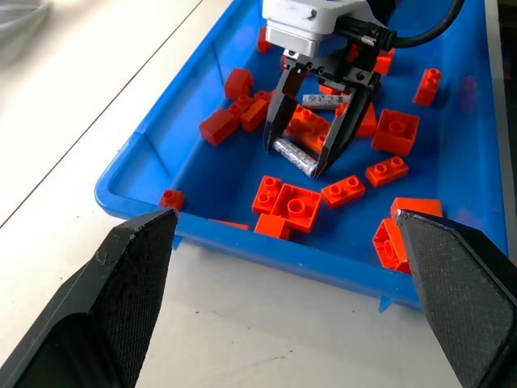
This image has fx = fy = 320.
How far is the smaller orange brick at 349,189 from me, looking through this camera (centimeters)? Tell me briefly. The smaller orange brick at 349,189 appears at a camera distance of 22.7 centimeters.
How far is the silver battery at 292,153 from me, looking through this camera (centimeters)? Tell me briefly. The silver battery at 292,153 appears at a camera distance of 24.6 centimeters.
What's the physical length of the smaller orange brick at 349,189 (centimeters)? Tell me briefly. The physical length of the smaller orange brick at 349,189 comes to roughly 3.1 centimeters.
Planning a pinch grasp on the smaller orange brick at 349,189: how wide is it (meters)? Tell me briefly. The smaller orange brick at 349,189 is approximately 0.016 meters in width.
